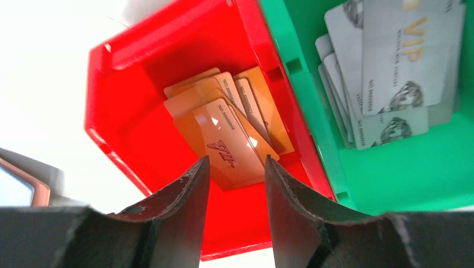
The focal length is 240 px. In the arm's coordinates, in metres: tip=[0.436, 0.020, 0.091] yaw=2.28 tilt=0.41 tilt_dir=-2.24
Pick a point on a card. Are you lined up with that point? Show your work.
Card: pixel (280, 140)
Where the gripper would land: (242, 120)
Error right in the picture ~ 0.034 m
Error up in the picture ~ -0.022 m
Picture right, in the arm's axes = (cos(yaw), sin(yaw)) = (cos(2.28), sin(2.28)) = (-0.651, 0.759)
Picture up, in the arm's axes = (-sin(yaw), cos(yaw)) = (-0.759, -0.651)
Move = error right * picture right + error up * picture up = 0.034 * (-0.651, 0.759) + (-0.022) * (-0.759, -0.651) = (-0.005, 0.040) m
Target = tip + move = (0.436, 0.020) + (-0.005, 0.040) = (0.431, 0.060) m
Distance to move = sqrt((-0.005)**2 + 0.040**2) = 0.040 m
Lined up (within 0.02 m)? 0.040 >= 0.02, so no
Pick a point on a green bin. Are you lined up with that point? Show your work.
Green bin: pixel (410, 174)
Where the gripper would land: (242, 120)
Error right in the picture ~ 0.121 m
Error up in the picture ~ -0.020 m
Picture right, in the arm's axes = (cos(yaw), sin(yaw)) = (cos(2.28), sin(2.28)) = (-0.651, 0.759)
Picture up, in the arm's axes = (-sin(yaw), cos(yaw)) = (-0.759, -0.651)
Move = error right * picture right + error up * picture up = 0.121 * (-0.651, 0.759) + (-0.020) * (-0.759, -0.651) = (-0.064, 0.105) m
Target = tip + move = (0.436, 0.020) + (-0.064, 0.105) = (0.372, 0.125) m
Distance to move = sqrt((-0.064)**2 + 0.105**2) = 0.123 m
Lined up (within 0.02 m)? 0.123 >= 0.02, so no
